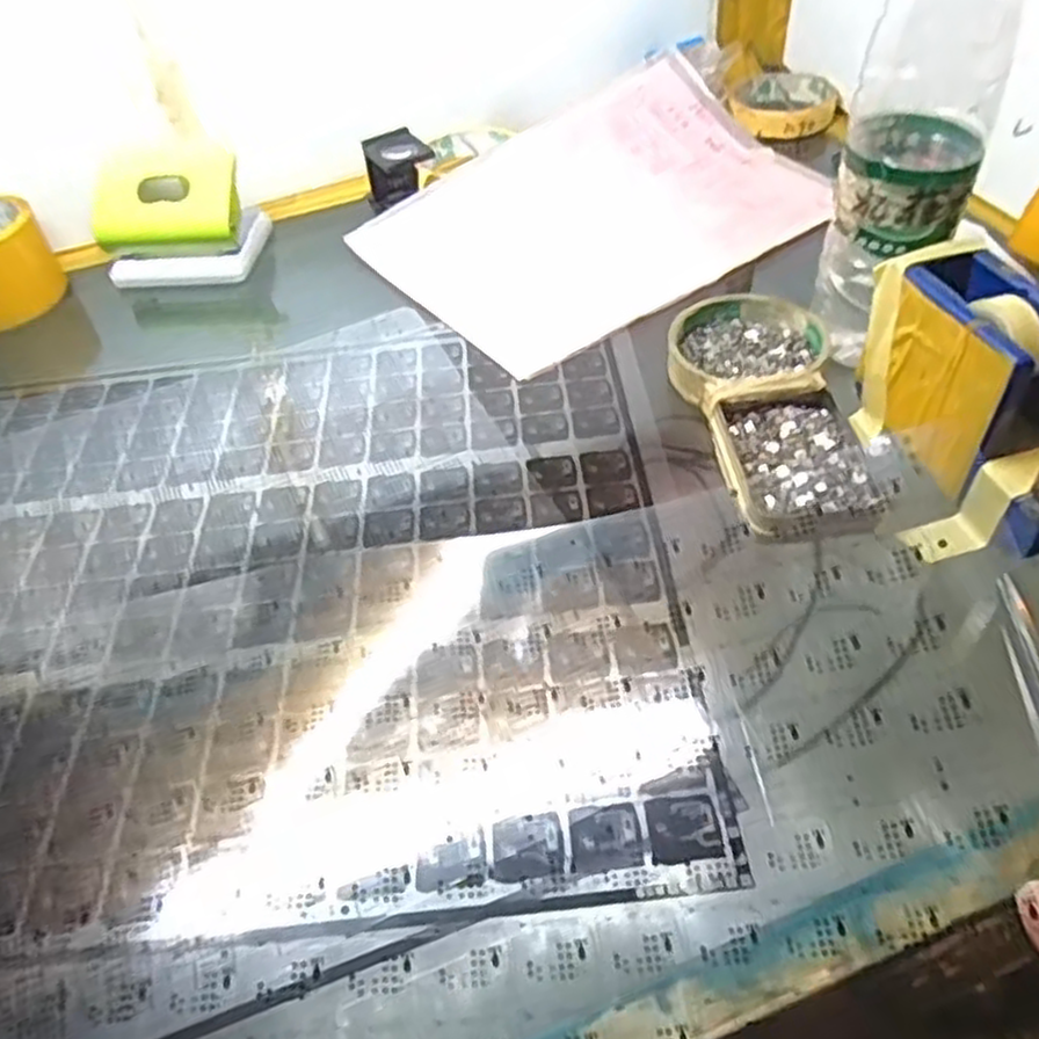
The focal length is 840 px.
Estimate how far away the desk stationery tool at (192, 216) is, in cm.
58.5
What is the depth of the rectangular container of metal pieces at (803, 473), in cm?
39.8
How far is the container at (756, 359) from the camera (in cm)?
45.3
